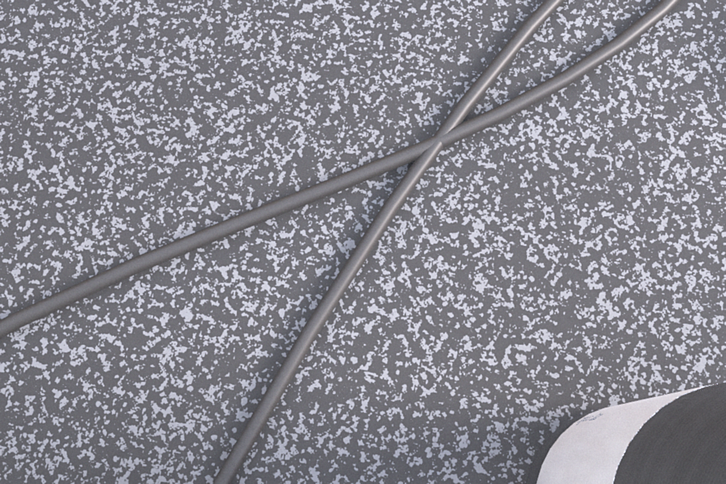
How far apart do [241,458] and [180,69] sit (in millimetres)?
114

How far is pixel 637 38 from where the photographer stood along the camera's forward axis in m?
0.25

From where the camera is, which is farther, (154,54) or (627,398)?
(154,54)

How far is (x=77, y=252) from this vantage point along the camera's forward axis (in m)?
0.24

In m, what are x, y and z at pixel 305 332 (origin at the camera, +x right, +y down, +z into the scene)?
(-0.015, 0.024, 0.228)

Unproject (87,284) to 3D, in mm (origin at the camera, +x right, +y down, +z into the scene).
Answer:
(-75, 12, 231)

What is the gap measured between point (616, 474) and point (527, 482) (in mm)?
78

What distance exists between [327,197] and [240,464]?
0.08 metres

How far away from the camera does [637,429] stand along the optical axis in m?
0.15

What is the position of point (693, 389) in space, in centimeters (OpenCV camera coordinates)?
(5.9, 2.7, 15.2)

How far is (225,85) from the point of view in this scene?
251 millimetres

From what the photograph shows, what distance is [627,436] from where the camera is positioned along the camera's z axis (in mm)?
152

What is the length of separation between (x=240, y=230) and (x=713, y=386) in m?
0.14

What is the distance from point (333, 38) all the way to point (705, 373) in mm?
143

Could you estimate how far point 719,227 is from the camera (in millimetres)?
240

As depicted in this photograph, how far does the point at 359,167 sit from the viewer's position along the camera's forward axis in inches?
9.47

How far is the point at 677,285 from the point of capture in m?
0.24

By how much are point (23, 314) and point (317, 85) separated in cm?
10.5

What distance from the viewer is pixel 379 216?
0.24 m

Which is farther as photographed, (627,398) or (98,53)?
(98,53)
